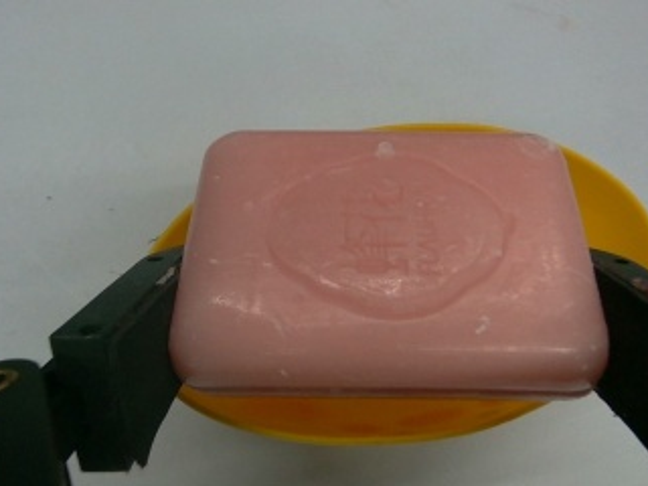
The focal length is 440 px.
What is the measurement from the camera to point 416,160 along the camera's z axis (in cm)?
8.4

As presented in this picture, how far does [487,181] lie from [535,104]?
0.439ft

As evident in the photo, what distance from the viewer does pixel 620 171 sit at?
179 millimetres

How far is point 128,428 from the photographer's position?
6.7cm

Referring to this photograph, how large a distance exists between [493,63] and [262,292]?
0.574 feet

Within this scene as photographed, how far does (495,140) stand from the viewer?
0.284 feet

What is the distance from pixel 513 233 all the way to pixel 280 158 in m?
0.045

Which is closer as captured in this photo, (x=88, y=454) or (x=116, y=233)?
(x=88, y=454)

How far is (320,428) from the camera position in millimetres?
97

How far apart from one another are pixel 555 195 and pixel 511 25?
162 millimetres

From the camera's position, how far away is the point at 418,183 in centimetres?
8.2

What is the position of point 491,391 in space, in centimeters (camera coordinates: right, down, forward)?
(2.7, 2.4, 7.1)

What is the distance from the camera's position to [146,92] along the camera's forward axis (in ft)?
0.608

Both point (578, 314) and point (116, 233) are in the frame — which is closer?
point (578, 314)

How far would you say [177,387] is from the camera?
3.12 inches

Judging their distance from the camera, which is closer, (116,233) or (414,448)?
(414,448)

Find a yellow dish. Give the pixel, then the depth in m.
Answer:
(616,207), 0.114 m

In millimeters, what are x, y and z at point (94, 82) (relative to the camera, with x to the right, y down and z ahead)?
(-96, -68, 186)
